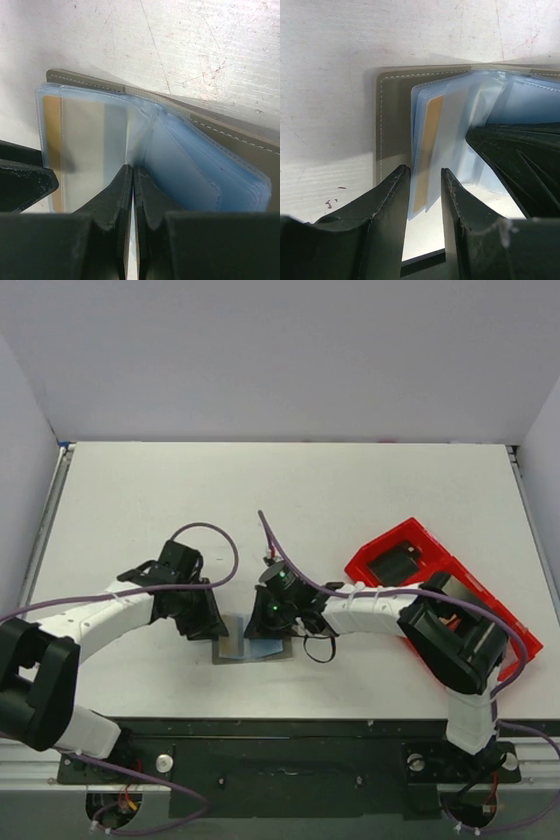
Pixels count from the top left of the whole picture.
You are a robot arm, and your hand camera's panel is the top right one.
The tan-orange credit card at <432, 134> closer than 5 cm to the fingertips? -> Yes
